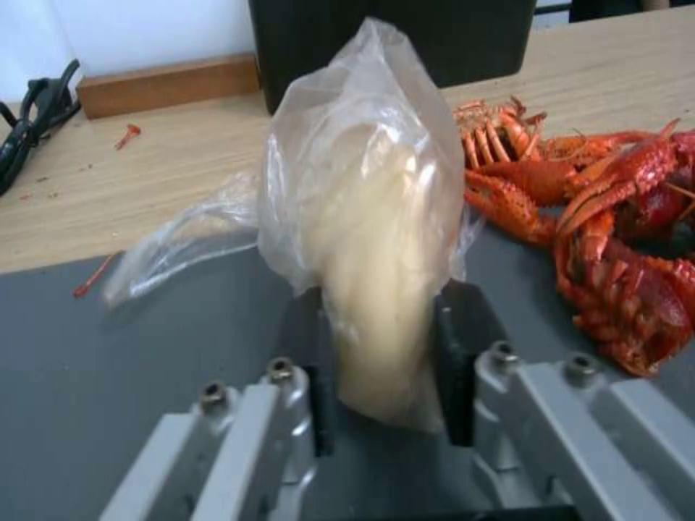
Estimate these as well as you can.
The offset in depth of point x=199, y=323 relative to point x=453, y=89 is -14 cm.
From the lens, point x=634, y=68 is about 30 cm away.
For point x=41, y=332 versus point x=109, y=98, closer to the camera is point x=41, y=332.
